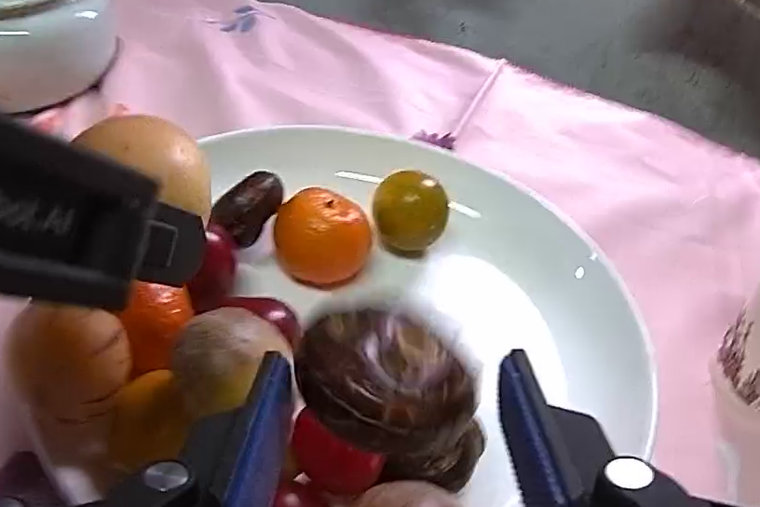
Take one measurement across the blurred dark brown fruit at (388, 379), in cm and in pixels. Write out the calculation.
True size ≈ 3.0 cm
Opposite edges: (351, 446), (424, 316)
Apparent size = sqrt((424 - 351)^2 + (446 - 316)^2) = 149 px
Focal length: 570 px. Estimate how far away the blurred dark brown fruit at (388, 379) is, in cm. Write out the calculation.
Depth = focal length * true size / apparent size = 570 * 3.0 / 149 = 11.5 cm
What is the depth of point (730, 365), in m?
0.24
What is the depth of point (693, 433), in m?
0.23
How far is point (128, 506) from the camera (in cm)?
6.8
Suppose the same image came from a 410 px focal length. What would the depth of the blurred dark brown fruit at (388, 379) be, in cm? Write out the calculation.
Depth = focal length * true size / apparent size = 410 * 3.0 / 149 = 8.3 cm
